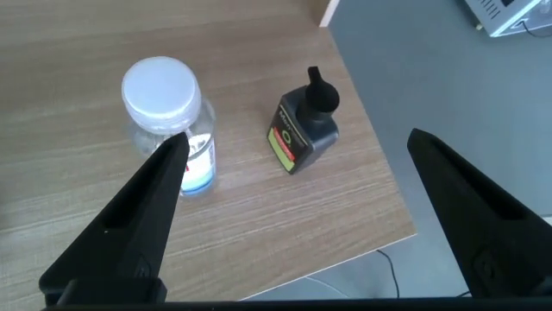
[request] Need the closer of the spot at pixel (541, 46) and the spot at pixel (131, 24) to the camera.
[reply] The spot at pixel (131, 24)
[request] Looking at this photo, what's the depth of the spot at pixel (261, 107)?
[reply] 37.7 centimetres
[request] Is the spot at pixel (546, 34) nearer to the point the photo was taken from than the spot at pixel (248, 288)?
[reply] Nope
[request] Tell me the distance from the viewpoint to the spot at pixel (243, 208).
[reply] 32.7 centimetres
